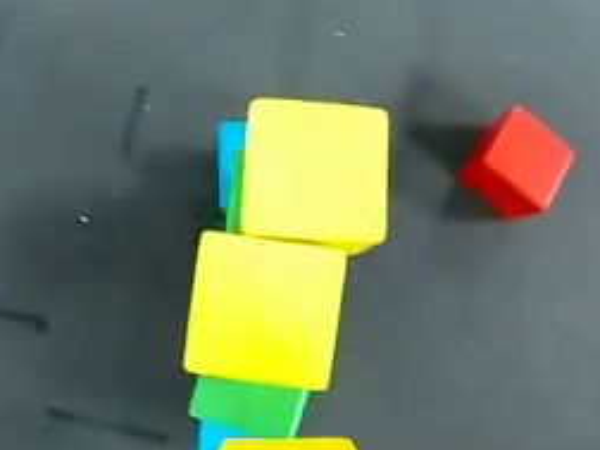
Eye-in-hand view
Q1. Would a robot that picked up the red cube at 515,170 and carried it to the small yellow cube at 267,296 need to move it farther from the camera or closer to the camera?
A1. closer

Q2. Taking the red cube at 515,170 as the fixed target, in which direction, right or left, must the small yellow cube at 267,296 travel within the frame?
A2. right

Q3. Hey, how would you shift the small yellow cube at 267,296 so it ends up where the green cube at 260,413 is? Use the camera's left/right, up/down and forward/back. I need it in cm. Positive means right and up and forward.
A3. [-0.3, -3.1, 2.8]

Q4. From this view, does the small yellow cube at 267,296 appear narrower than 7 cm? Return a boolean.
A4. True

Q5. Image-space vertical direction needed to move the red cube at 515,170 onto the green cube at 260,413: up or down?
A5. down

